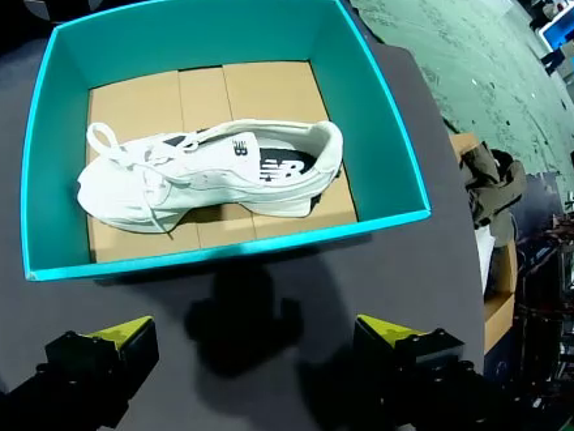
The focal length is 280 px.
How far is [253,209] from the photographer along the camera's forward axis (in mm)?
315

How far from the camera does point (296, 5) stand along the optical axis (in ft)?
0.939

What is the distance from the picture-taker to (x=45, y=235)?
0.178 m

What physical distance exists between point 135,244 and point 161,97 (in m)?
0.208

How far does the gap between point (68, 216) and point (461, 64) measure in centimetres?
268.7

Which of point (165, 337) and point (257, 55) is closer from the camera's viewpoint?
point (165, 337)

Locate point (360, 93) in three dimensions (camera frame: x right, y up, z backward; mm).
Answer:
(92, 147, -305)

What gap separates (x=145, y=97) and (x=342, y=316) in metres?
0.407

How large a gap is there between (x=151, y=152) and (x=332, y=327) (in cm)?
29.9

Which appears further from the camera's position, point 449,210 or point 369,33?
point 369,33

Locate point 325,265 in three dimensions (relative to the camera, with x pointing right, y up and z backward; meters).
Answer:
(0.050, -0.064, -0.353)

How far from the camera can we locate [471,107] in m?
1.657

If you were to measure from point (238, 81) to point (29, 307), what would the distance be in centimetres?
44.6

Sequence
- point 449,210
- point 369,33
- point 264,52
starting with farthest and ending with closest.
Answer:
point 369,33 → point 449,210 → point 264,52

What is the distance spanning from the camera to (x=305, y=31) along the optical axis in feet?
1.114

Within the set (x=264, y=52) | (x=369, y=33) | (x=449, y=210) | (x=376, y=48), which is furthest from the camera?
(x=369, y=33)

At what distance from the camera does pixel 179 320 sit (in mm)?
294

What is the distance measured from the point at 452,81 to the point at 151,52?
2147 mm

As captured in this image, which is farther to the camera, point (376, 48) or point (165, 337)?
point (376, 48)

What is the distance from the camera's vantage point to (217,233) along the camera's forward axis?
1.050 ft

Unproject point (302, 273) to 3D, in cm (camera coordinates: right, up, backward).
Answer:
(1.9, -7.3, -34.3)

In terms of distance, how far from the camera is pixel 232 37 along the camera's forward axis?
319 mm

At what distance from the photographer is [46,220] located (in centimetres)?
18.4
